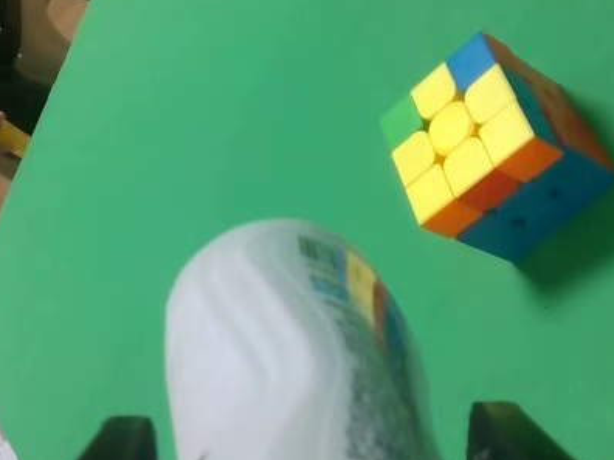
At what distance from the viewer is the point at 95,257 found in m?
0.582

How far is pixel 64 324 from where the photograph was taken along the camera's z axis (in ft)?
1.916

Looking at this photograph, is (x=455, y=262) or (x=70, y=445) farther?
(x=70, y=445)

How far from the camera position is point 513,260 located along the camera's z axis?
1.170 ft

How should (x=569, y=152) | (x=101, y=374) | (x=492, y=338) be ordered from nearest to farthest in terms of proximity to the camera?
1. (x=569, y=152)
2. (x=492, y=338)
3. (x=101, y=374)

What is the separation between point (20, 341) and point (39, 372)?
4.0cm

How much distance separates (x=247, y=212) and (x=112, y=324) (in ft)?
0.398

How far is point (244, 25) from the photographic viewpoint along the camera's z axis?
1.768 ft

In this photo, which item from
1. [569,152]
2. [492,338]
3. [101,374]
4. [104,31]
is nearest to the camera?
[569,152]

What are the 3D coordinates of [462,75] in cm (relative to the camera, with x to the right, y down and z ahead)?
(5.4, -5.4, 32.8)

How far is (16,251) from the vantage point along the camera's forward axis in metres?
0.661

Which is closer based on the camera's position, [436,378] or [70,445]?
[436,378]

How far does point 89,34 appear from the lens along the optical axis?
0.679 meters

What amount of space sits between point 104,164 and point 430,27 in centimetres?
26.4

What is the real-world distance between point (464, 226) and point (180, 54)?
0.997 feet

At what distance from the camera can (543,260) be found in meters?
0.350

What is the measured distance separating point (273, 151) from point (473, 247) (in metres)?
0.169

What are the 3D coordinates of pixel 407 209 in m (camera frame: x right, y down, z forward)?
(0.043, -0.009, 0.405)

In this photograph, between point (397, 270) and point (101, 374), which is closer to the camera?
point (397, 270)

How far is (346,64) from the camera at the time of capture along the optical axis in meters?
0.464

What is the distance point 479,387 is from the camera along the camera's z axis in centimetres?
35.4

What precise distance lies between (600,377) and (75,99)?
17.91 inches

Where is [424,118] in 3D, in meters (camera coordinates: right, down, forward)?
(0.042, -0.040, 0.337)
